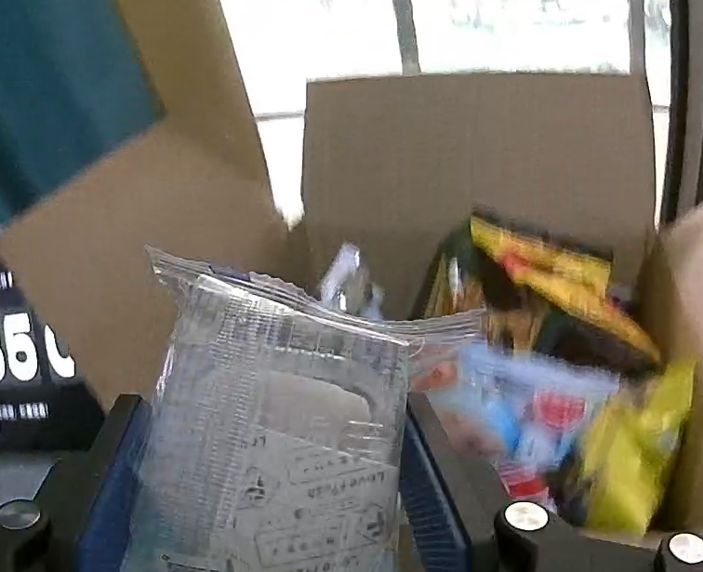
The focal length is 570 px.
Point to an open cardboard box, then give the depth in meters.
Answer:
(474, 168), 0.390 meters

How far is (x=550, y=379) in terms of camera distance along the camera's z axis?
233 mm

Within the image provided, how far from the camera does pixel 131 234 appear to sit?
293mm

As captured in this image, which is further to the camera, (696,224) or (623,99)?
(623,99)

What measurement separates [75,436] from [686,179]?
0.50 meters

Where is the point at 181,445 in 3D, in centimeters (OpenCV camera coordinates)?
(-3.4, 3.3, 11.1)

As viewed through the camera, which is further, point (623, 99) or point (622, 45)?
point (622, 45)

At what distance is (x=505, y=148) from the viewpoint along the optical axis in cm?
38.3

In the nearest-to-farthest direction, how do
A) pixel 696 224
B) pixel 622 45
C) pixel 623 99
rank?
pixel 696 224 < pixel 623 99 < pixel 622 45

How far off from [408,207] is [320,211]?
6.7 cm

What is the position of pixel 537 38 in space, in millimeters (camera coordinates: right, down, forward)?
(594, -744, 1588)

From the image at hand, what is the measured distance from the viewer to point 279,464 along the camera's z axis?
109 millimetres

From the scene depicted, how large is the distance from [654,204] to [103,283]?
0.35 metres

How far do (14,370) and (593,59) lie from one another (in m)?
1.76

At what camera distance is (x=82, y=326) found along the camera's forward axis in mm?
250

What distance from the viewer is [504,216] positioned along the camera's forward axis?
0.39 meters

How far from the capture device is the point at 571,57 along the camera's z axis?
159.6cm

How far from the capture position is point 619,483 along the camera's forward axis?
0.21m
